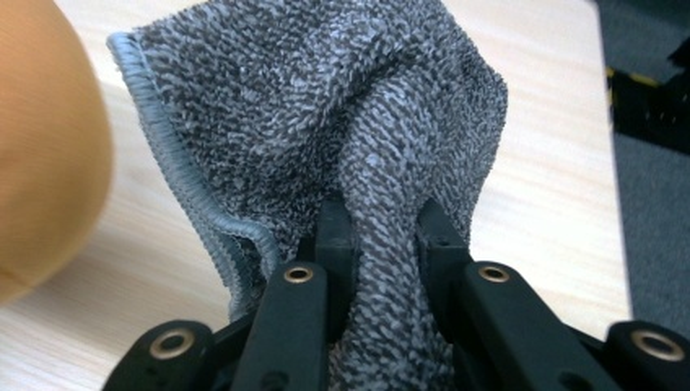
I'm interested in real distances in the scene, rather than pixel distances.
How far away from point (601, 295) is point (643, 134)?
133.0 centimetres

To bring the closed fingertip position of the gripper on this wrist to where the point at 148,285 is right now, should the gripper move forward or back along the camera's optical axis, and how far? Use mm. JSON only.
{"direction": "forward", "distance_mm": 65}

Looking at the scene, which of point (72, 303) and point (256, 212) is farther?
point (72, 303)

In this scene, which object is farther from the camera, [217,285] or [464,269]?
[217,285]

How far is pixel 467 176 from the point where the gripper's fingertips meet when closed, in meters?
0.04

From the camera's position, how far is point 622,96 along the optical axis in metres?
1.26

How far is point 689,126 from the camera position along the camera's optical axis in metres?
1.24

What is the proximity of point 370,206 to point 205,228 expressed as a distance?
4.3 centimetres

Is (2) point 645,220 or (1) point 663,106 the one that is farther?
(1) point 663,106

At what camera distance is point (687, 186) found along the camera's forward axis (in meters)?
1.12

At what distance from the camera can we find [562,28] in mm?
333

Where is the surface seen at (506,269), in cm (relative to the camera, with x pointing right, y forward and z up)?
(3.3, 7.1, -1.5)

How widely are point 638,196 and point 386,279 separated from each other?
1347 millimetres

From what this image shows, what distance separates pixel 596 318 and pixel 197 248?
22.1 cm

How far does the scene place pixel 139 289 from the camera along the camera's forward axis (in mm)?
176

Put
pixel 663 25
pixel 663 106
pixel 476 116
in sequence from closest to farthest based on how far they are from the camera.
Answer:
1. pixel 476 116
2. pixel 663 106
3. pixel 663 25

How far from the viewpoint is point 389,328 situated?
0.233 ft

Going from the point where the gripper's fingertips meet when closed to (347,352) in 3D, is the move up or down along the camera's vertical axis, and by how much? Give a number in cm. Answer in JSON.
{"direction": "down", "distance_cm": 2.6}

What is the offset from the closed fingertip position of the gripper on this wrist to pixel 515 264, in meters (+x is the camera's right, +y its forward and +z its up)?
(0.090, 0.092, -0.034)

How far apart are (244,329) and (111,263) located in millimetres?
151

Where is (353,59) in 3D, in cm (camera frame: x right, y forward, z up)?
(0.2, 8.4, 3.2)

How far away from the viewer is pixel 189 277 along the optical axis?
18.2 cm

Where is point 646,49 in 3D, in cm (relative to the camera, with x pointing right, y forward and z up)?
(121.8, 141.6, 58.5)

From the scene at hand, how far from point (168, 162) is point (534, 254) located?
0.20 m

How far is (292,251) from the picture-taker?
0.307 feet

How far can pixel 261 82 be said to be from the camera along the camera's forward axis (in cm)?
8.8

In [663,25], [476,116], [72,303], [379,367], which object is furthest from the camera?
[663,25]
